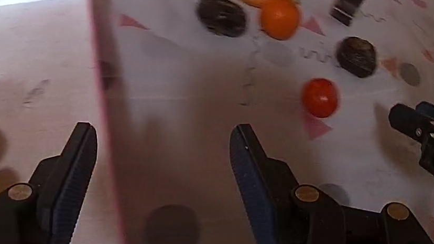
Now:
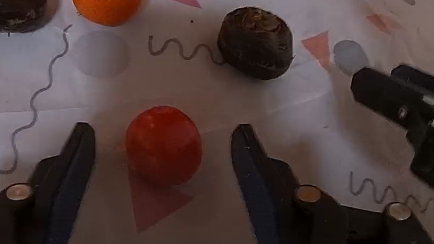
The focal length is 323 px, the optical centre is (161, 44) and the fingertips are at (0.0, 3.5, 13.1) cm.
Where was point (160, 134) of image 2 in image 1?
[323, 91]
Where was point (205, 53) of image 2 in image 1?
[330, 60]
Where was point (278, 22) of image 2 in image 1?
[370, 46]
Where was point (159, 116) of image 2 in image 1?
[321, 82]
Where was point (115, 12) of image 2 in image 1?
[287, 31]
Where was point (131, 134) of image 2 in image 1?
[303, 92]
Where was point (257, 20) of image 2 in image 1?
[359, 43]
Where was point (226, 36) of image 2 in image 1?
[344, 51]
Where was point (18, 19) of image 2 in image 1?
[238, 26]
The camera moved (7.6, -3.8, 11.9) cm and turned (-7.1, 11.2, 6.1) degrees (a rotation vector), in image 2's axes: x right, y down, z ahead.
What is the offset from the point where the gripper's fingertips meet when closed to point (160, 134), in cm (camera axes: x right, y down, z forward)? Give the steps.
Same point in image 1: (323, 91)
Lens distortion: significant, but it mostly cancels in the depth
Without the rotation = (323, 91) rotated by (7.1, -11.2, -6.1) degrees = (251, 36)
Parallax in y = 36 − 134 = -98 px
Pixels from centre = 36 − 44 = -8 px
Depth = (focal length × move down − pixels from centre × move ahead) ÷ parallax = (323 × (-3.8) − (-8) × 11.9) ÷ (-98) = (-1227.4 − (-95.2)) ÷ (-98) = -1132.2 ÷ (-98) = 11.6 cm
Right of the camera = (x − centre x) × depth ÷ focal length = (160 − 161) × 11.6 ÷ 323 = 0.0 cm
Down from the camera = (y − centre y) × depth ÷ focal length = (134 − 44) × 11.6 ÷ 323 = 3.2 cm
From the fingertips = (right, down, depth) − fingertips = (0.0, 3.2, 11.6) − (0.0, 3.5, 13.1) = (0.0, -0.3, -1.5) cm
Between the fingers? yes
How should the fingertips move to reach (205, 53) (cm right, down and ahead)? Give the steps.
Same point in image 1: (330, 60)
Lens distortion: too large to triangulate
Depth by eye ≈ 17.1 cm
Right of the camera = (x − centre x) × depth ÷ focal length = (205 − 161) × 17.1 ÷ 323 = 2.3 cm
Down from the camera = (y − centre y) × depth ÷ focal length = (53 − 44) × 17.1 ÷ 323 = 0.5 cm
From the fingertips = (right, down, depth) − fingertips = (2.3, 0.5, 17.1) − (0.0, 3.5, 13.1) = (2.3, -3.0, 4.0) cm
Between the fingers? no
